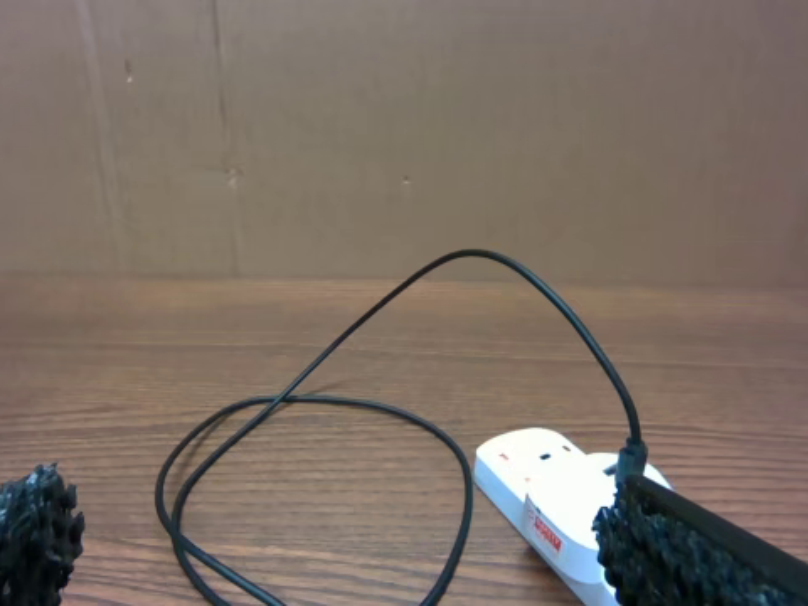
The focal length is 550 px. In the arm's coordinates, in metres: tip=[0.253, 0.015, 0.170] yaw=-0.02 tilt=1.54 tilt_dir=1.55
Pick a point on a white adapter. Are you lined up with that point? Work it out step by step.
White adapter: at (546, 482)
Spot straight below the gripper: below the image
Error right in the image ≈ 0.098 m
Error up in the image ≈ 0.137 m
Image right, in the arm's axes = (cos(yaw), sin(yaw)) = (cos(-0.02), sin(-0.02)) = (1.000, -0.020)
Image up, in the arm's axes = (-sin(yaw), cos(yaw)) = (0.020, 1.000)
Move = error right × image right + error up × image up = 0.098 × (1.000, -0.020) + 0.137 × (0.020, 1.000) = (0.101, 0.135) m
Target = tip + move = (0.253, 0.015) + (0.101, 0.135) = (0.354, 0.150) m
Distance to move = √(0.101² + 0.135²) = 0.169 m
Lined up (within 0.02 m)? 0.169 ≥ 0.02, so no
